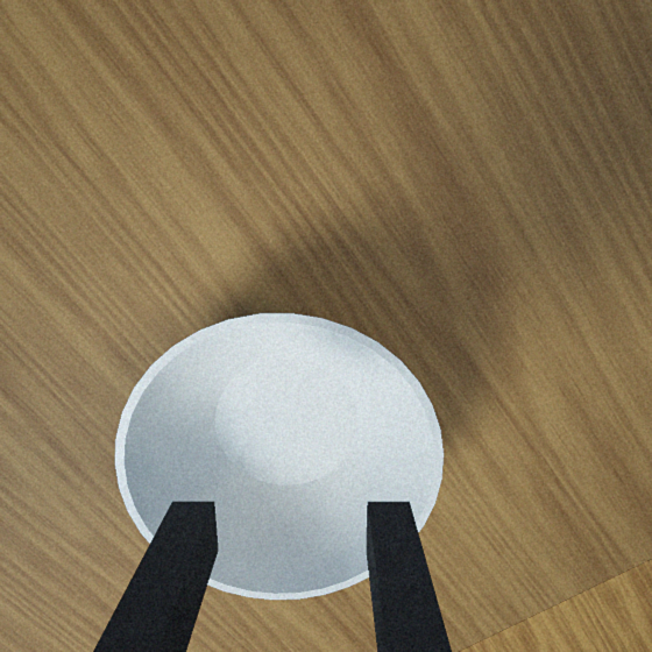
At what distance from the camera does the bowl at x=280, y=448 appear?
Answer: ~0.191 m.
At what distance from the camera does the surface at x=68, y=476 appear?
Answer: ~0.196 m.
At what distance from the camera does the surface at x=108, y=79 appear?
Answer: ~0.153 m.
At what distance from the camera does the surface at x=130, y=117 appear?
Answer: ~0.157 m.
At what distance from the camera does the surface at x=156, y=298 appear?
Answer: ~0.175 m.
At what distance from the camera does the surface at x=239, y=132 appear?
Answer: ~0.159 m.
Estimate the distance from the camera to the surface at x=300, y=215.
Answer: ~0.168 m.
